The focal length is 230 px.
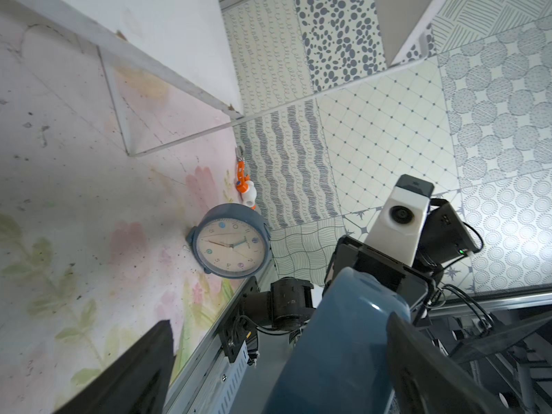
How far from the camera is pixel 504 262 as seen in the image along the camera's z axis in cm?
67.1

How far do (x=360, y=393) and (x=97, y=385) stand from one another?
8.7 centimetres

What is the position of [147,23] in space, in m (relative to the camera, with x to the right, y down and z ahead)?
(-0.071, -0.095, 0.127)

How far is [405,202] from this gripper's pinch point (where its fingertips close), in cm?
16.9

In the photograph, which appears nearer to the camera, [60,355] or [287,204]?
[60,355]

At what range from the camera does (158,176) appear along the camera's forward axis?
350 mm

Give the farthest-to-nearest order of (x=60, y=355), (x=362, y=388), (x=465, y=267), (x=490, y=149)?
(x=465, y=267) > (x=490, y=149) > (x=60, y=355) > (x=362, y=388)

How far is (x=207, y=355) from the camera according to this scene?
1.223ft

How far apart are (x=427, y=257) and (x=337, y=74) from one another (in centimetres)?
58.8

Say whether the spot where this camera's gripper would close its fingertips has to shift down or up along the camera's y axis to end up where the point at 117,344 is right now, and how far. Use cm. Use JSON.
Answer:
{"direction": "down", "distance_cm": 8.3}

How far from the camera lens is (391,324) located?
94 mm

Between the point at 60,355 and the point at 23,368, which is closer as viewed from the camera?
the point at 23,368

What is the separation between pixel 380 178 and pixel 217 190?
1.589 ft

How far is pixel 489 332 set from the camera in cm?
52.7

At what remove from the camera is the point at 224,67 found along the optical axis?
9.37 inches

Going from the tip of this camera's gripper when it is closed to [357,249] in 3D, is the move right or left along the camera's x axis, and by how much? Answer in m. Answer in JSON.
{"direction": "right", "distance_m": 0.084}

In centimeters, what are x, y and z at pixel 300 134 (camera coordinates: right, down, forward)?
(7.8, -21.7, 73.4)

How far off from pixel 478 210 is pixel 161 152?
824 mm

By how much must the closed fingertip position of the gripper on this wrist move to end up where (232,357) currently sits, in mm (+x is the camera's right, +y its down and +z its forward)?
(-80, 201, 323)

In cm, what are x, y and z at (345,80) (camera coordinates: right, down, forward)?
(20.7, -35.4, 68.0)

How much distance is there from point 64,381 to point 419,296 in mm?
305

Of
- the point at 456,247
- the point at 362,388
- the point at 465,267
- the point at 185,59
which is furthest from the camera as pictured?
the point at 465,267

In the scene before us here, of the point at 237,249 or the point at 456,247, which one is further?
the point at 237,249

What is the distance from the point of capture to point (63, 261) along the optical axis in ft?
0.697

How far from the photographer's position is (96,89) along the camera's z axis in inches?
10.93

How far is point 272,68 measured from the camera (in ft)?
2.376

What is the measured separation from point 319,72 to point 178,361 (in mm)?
736
